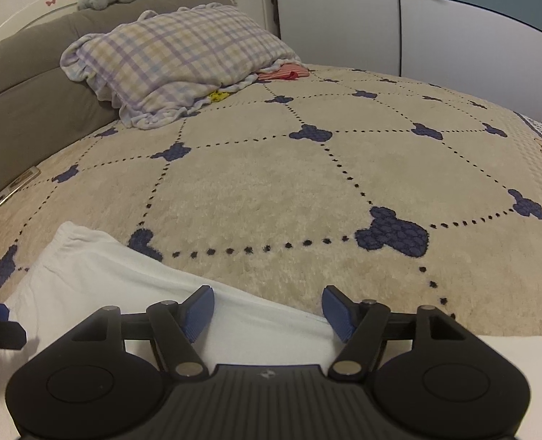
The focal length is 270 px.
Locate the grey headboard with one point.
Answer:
(37, 101)

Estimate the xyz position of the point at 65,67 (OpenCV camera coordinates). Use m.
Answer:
(-0.531, -0.402, 0.454)

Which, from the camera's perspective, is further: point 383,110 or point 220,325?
point 383,110

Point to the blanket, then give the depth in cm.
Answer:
[271,184], 26.0 cm

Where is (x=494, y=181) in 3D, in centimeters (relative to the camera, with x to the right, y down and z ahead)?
(28.2, -5.0, 24.7)

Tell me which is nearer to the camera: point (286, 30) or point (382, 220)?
point (382, 220)

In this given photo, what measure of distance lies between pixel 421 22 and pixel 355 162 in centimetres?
129.7

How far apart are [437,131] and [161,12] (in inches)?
34.59

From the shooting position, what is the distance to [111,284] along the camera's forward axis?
16.1 centimetres

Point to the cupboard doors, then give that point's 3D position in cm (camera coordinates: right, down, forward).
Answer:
(451,36), at (89.1, -90.8, 85.2)

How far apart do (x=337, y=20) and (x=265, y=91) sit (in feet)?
3.391

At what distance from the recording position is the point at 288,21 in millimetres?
1308

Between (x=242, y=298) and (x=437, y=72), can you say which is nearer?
(x=242, y=298)

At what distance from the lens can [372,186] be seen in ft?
0.813

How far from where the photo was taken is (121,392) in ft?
0.140

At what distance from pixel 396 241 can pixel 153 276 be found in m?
0.176

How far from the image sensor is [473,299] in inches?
5.31

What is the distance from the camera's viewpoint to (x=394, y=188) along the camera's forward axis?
0.243 metres

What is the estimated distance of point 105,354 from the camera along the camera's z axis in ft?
0.177

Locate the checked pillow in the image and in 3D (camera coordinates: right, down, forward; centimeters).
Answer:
[178, 58], at (-22.4, -39.7, 54.0)

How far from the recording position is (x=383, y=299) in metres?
0.147
